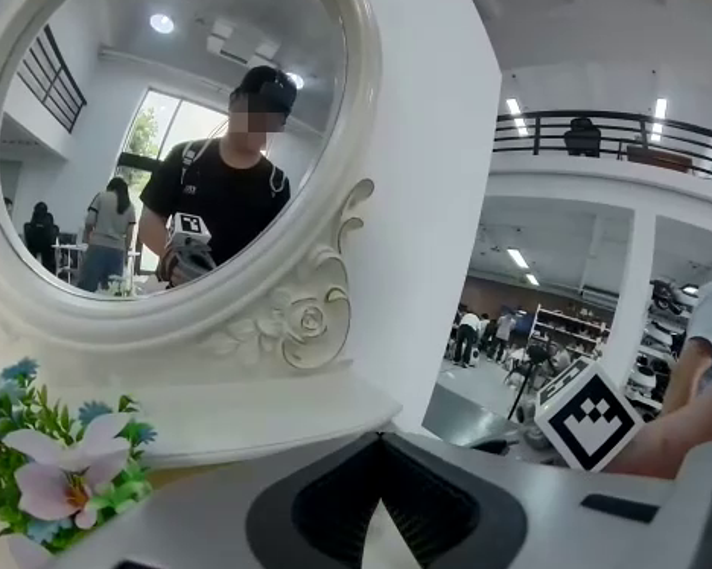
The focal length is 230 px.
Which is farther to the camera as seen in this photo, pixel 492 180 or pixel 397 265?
pixel 492 180

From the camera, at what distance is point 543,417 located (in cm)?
11.0

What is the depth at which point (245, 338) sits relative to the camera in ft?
0.939

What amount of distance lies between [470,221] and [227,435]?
2.588 ft

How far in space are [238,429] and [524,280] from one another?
523.7 cm

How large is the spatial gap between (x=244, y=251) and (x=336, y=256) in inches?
4.99

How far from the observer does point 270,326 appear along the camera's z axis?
0.302m

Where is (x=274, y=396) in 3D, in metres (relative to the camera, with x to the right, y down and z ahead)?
(-0.120, 0.156, 0.298)

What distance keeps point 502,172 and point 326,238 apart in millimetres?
3185

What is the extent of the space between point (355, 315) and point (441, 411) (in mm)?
2297

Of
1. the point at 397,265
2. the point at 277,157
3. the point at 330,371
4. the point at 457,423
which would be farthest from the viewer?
the point at 457,423

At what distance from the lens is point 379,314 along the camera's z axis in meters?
0.474

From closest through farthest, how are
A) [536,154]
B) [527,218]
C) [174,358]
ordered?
[174,358] < [536,154] < [527,218]

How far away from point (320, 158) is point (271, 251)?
0.480ft

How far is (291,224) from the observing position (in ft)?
0.951

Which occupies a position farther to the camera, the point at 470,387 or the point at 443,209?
the point at 470,387

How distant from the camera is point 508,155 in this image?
7.936ft

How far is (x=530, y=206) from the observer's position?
246.3 cm

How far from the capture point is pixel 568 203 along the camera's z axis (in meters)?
1.909

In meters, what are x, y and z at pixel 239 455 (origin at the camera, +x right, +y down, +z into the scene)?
(-0.113, 0.153, 0.169)

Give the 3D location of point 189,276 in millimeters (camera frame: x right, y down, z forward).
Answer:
(-203, -15, 255)

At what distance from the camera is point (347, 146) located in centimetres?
31.3
